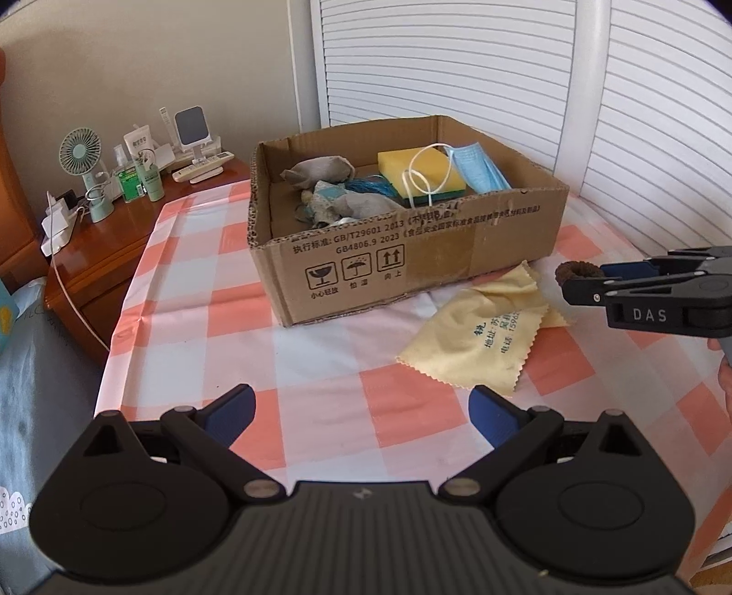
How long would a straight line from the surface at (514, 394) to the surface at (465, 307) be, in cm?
7.0 cm

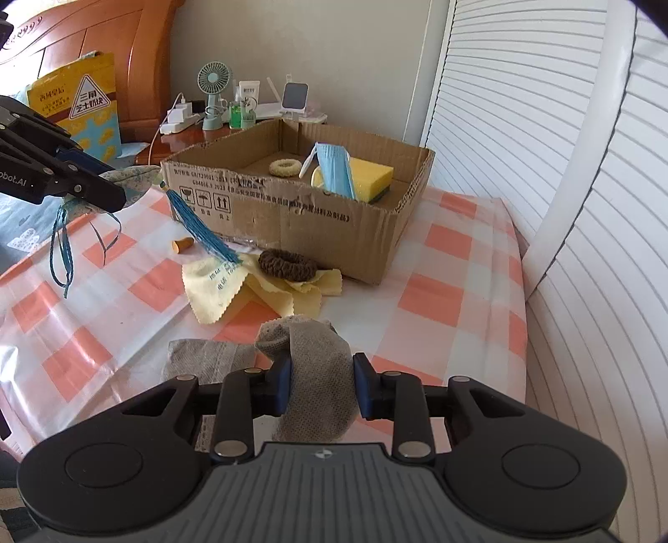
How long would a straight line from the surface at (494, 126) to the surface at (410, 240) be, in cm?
39.2 cm

